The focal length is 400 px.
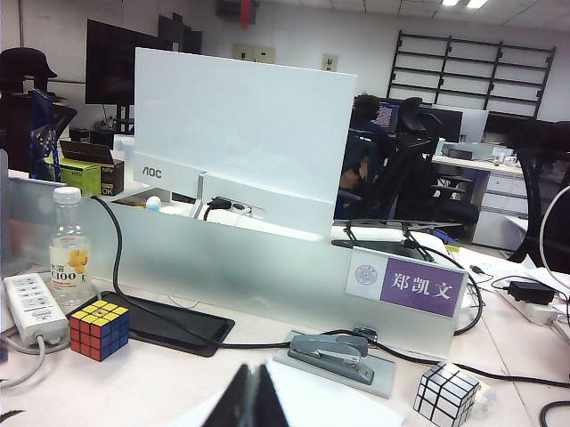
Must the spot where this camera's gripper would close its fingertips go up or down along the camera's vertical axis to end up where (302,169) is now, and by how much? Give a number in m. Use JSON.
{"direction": "up", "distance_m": 0.122}

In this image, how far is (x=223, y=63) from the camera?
812mm

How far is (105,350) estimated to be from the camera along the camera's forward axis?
0.583 meters

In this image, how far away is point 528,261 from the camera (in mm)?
1192

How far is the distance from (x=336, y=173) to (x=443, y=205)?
2.704m

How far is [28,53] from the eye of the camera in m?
1.915

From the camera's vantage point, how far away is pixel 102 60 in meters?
3.946

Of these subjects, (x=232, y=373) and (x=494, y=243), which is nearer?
(x=232, y=373)

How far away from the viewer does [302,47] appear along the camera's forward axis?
6154mm

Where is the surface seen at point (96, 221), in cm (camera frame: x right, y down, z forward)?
(-36.6, 1.7, 76.8)

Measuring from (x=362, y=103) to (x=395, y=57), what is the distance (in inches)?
118.30

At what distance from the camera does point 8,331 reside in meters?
0.587

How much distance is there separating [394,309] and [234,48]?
6250mm

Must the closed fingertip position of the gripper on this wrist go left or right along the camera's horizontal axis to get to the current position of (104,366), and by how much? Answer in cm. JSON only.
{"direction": "left", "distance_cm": 25.3}

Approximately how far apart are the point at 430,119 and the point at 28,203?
4.560 feet

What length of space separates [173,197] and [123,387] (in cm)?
90.0

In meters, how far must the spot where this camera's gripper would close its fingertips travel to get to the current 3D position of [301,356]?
0.571

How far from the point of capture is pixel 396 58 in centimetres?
601.1

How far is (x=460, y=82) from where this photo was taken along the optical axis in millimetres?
5952

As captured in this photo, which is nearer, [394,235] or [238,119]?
[238,119]

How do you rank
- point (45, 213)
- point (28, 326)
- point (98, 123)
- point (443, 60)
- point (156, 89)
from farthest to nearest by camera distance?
1. point (443, 60)
2. point (98, 123)
3. point (156, 89)
4. point (45, 213)
5. point (28, 326)

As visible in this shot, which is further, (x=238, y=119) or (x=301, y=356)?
(x=238, y=119)

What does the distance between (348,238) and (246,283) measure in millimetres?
334

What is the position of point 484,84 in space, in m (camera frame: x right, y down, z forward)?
(2.819, -1.857, 5.900)

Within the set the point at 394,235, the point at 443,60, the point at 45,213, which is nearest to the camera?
the point at 45,213

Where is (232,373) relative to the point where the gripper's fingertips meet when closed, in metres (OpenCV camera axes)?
(-0.075, 0.198, 0.498)

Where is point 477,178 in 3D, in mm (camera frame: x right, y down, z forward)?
(1711, -308, 3713)
